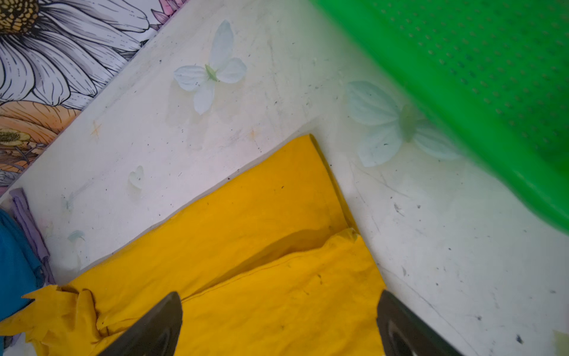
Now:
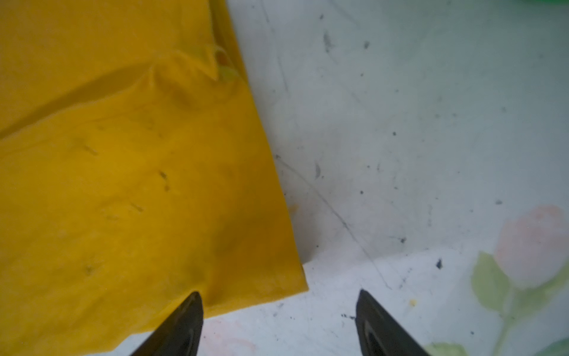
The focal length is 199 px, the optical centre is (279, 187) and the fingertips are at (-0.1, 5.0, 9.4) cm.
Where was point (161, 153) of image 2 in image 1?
[318, 265]
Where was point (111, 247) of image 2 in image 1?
[293, 314]
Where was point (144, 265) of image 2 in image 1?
[312, 326]
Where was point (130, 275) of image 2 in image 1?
[305, 331]
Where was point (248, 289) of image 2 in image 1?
[369, 343]
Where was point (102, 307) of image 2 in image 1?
[290, 350]
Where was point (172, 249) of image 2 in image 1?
[325, 317]
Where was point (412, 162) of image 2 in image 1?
[467, 265]
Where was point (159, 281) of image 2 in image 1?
[321, 335]
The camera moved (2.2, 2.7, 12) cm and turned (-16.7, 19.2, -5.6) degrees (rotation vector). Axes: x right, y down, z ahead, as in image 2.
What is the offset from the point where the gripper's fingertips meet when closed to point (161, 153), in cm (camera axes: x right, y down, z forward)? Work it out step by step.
Same point in image 1: (318, 265)
Lens distortion: small
Corrected for the turn = (318, 265) rotated by (16.7, -19.2, 5.6) degrees = (245, 203)
Shift in x = 245 − 161 = 84 px
Pixels from centre = 245 − 279 = -34 px
Depth = (focal length × move right − pixels from centre × move ahead) / shift = (199 × 2.2 − (-34) × 12) / 84 = (437.8 − (-408)) / 84 = 845.8 / 84 = 10.1 cm
Right of the camera = (x − centre x) × depth / focal length = (161 − 279) × 10.1 / 199 = -6.0 cm
Down from the camera = (y − centre y) × depth / focal length = (153 − 187) × 10.1 / 199 = -1.7 cm
Offset = (right, down, depth) − fingertips = (-6.0, -1.7, 10.1) − (-0.1, 5.0, 9.4) = (-5.9, -6.7, 0.7) cm
Is that point where the fingertips would close? no
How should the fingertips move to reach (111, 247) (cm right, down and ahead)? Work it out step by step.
Same point in image 1: (293, 314)
Lens distortion: small
Corrected for the turn = (293, 314) rotated by (16.7, -19.2, 5.6) degrees = (218, 244)
Shift in x = 218 − 111 = 107 px
Pixels from centre = 218 − 279 = -61 px
Depth = (focal length × move right − pixels from centre × move ahead) / shift = (199 × 2.2 − (-61) × 12) / 107 = (437.8 − (-732)) / 107 = 1169.8 / 107 = 10.9 cm
Right of the camera ≈ -9.2 cm
Down from the camera ≈ 3.1 cm
Offset = (right, down, depth) − fingertips = (-9.2, 3.1, 10.9) − (-0.1, 5.0, 9.4) = (-9.1, -1.9, 1.5) cm
Is that point where the fingertips would close? no
